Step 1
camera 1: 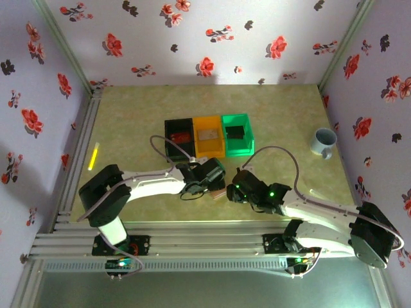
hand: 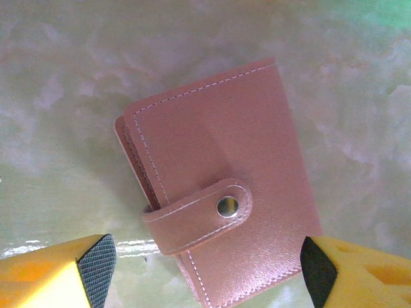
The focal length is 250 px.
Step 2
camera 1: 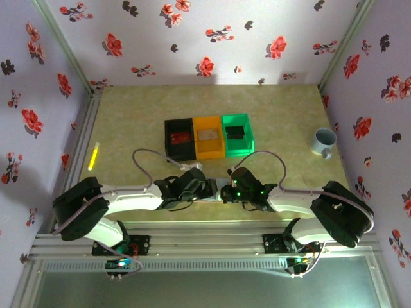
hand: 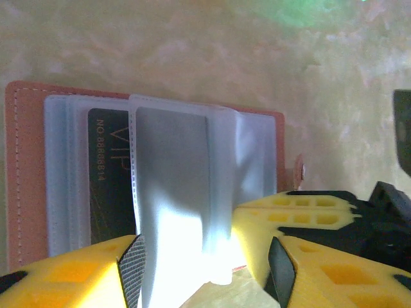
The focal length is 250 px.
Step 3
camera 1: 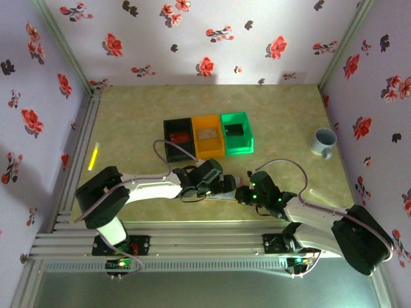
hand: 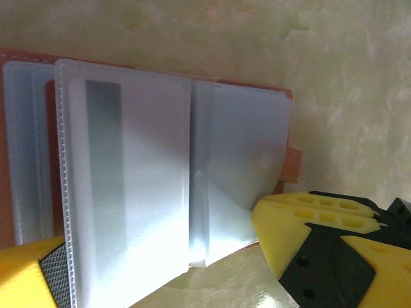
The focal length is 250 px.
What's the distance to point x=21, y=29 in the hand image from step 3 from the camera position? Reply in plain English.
91 millimeters, roughly.
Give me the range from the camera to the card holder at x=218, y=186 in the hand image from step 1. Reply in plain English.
About 105 millimeters from the camera.
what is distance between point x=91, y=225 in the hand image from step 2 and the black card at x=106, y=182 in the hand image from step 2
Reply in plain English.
My estimate is 18 millimeters.
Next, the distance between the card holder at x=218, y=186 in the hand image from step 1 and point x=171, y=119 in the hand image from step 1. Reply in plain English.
Approximately 34 millimeters.
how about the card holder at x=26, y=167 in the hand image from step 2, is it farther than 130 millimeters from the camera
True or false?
False.
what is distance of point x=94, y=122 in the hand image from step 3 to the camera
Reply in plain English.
Roughly 82 millimeters.
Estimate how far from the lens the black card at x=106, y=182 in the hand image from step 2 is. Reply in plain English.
The camera is 105 millimeters from the black card at x=106, y=182 in the hand image from step 2.
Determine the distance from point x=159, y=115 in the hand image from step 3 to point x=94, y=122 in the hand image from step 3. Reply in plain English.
Estimated: 25 millimeters.
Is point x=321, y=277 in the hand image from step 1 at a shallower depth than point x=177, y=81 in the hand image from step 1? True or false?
True.
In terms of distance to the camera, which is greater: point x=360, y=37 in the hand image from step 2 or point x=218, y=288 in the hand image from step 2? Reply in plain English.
Point x=360, y=37 in the hand image from step 2, by depth.
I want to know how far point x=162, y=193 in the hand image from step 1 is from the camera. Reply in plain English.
About 105 millimeters from the camera.
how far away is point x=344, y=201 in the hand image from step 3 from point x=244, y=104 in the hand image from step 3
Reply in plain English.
Around 85 millimeters.
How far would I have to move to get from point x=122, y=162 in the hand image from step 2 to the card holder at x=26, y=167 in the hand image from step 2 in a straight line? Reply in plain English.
Straight line: 38 millimeters.
